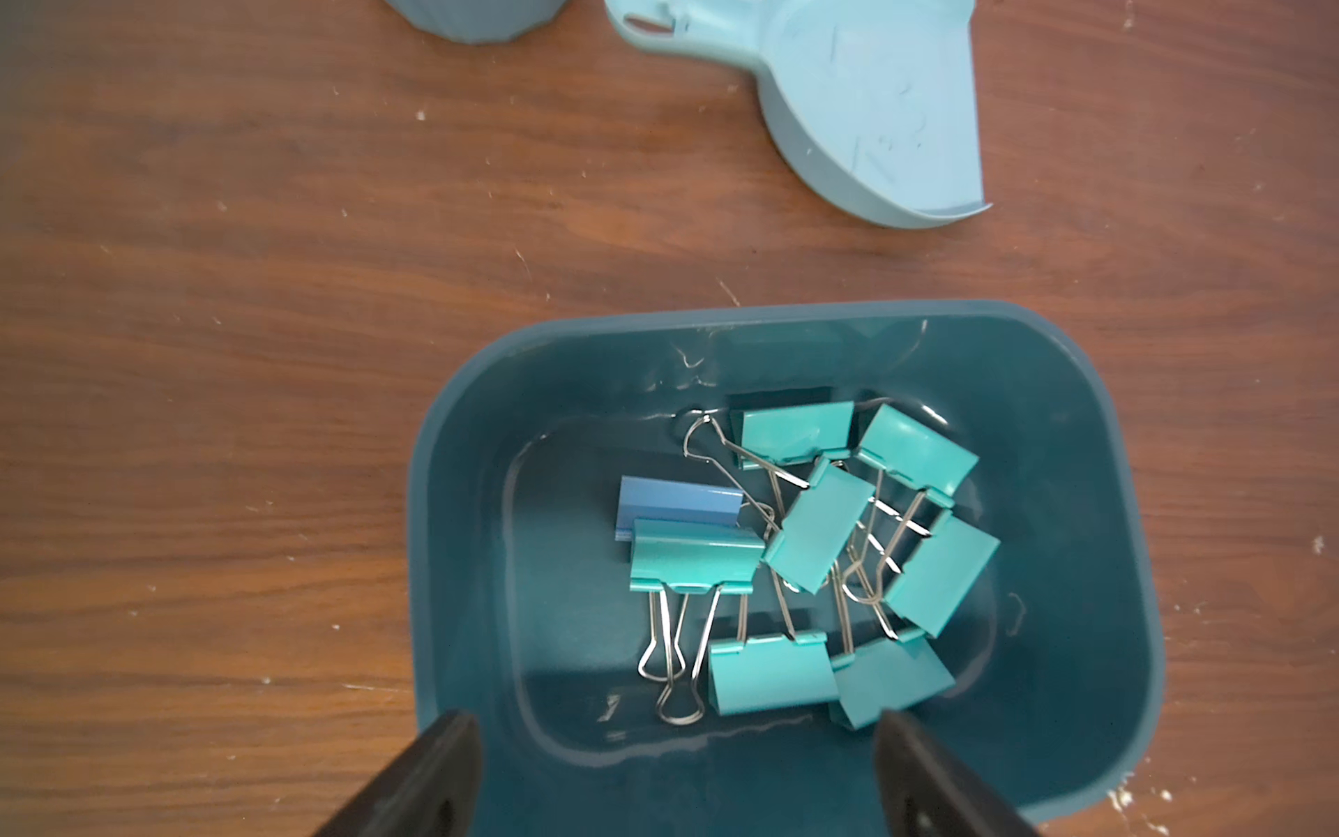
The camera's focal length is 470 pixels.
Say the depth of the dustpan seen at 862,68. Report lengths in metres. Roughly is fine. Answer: 0.25 metres
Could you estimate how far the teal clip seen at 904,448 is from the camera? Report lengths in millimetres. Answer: 214 millimetres
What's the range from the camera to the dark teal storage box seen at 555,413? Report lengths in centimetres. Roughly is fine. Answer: 20 centimetres
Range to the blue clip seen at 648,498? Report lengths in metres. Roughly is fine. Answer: 0.19 metres
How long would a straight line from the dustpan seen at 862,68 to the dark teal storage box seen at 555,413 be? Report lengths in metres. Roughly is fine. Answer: 0.23 metres
